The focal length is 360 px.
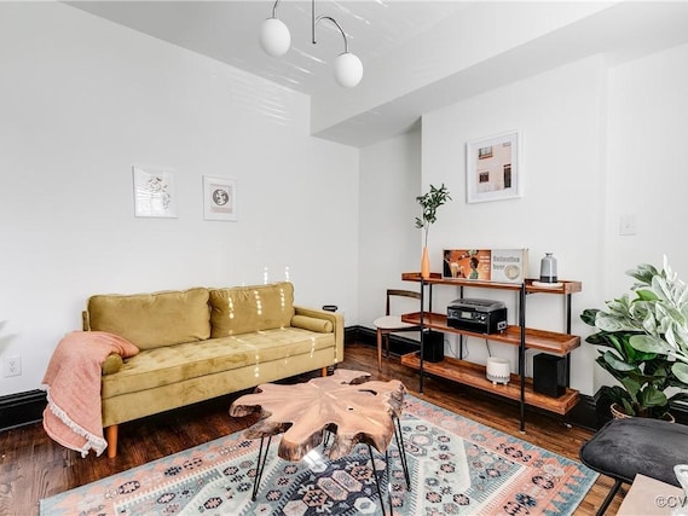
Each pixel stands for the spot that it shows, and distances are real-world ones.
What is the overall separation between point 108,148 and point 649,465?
352cm

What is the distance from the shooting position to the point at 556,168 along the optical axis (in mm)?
2487

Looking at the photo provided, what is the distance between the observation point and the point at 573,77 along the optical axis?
2.40 m

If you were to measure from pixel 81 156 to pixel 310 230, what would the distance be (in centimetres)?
211

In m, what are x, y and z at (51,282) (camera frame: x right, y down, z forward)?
(-2.04, 0.17, 2.48)

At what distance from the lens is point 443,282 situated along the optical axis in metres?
2.78

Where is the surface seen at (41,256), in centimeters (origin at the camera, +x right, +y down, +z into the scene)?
(-207, -1, 245)

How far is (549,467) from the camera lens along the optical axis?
6.13 feet

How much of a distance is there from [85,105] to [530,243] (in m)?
3.42

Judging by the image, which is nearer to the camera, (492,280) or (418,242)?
(492,280)

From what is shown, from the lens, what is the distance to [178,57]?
3023 millimetres

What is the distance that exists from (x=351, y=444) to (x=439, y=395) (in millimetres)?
1727

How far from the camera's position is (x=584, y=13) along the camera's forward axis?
196 centimetres

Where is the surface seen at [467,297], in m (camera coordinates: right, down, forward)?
(1.05, 0.34, 3.05)

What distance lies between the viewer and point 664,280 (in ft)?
3.48

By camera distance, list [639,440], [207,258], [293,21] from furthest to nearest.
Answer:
[207,258], [293,21], [639,440]

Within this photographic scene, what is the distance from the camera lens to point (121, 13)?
2618 millimetres

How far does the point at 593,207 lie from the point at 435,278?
117 cm

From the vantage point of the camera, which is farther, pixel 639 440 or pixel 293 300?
pixel 293 300

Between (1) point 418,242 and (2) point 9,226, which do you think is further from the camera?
(1) point 418,242

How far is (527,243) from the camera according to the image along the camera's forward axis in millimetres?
2659

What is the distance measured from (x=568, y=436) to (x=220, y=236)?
305 centimetres

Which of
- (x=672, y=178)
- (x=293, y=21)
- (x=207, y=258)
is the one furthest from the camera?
(x=207, y=258)
